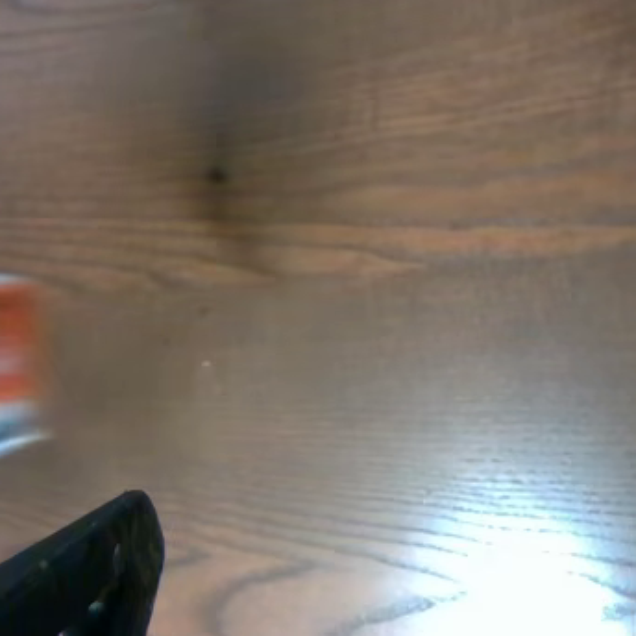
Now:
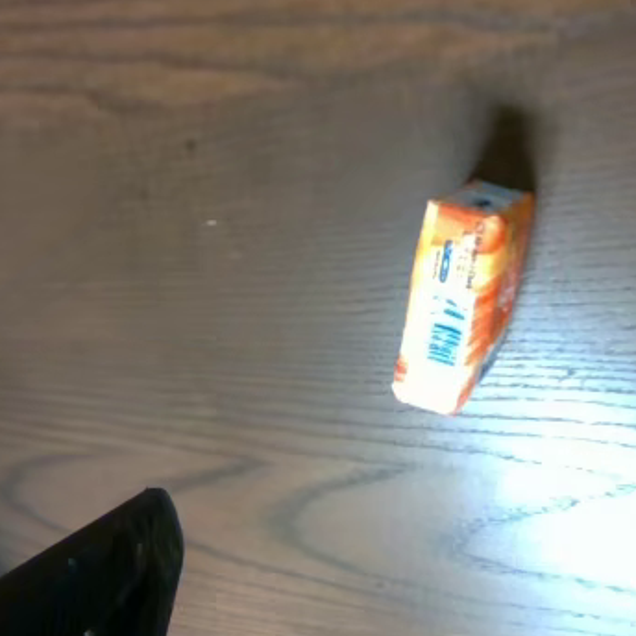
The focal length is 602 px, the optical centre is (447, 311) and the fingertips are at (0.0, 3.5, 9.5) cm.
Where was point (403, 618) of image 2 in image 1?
out of view
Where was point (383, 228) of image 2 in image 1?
[324, 377]
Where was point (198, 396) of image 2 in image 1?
[171, 495]
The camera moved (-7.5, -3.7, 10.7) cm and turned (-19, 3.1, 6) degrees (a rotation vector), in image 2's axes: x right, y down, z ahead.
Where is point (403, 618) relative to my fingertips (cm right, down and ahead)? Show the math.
In image 1: out of view, so can't triangulate
Estimated depth ~ 32.6 cm
Right of the camera ~ -2.4 cm
Down from the camera ~ 16.8 cm
From the fingertips = (right, down, depth) - fingertips = (-2.4, 16.8, 32.6) - (0.0, 3.5, 9.5) = (-2.4, 13.3, 23.1) cm
Between the fingers? no
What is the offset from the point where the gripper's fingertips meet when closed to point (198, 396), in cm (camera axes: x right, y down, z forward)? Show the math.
In image 1: (171, 495)
Lens distortion: small
With the camera's turn undone = (171, 495) rotated by (19, -3.1, -6) degrees = (156, 321)
Shift in y = 321 - 396 = -75 px
Pixels from centre = 321 - 311 = 10 px
Depth = (focal length * move down - pixels from centre * move ahead) / shift = (602 * (-3.7) - 10 * 10.7) / (-75) = (-2227.4 - 107) / (-75) = -2334.4 / (-75) = 31.1 cm
Right of the camera = (x - centre x) * depth / focal length = (198 - 447) * 31.1 / 602 = -12.9 cm
Down from the camera = (y - centre y) * depth / focal length = (396 - 311) * 31.1 / 602 = 4.4 cm
From the fingertips = (right, down, depth) - fingertips = (-12.9, 4.4, 31.1) - (0.0, 3.5, 9.5) = (-12.9, 0.9, 21.6) cm
Between the fingers? no
